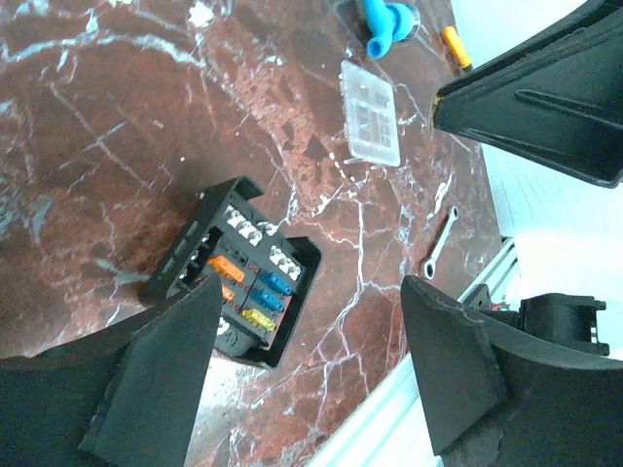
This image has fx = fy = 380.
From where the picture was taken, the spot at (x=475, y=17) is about 61.6 centimetres away.
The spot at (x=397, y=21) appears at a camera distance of 39.6 centimetres.
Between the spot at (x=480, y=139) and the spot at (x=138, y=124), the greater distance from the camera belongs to the spot at (x=138, y=124).
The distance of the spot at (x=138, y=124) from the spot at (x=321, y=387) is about 22.5 centimetres.
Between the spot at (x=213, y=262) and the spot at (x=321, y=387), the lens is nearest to the spot at (x=213, y=262).
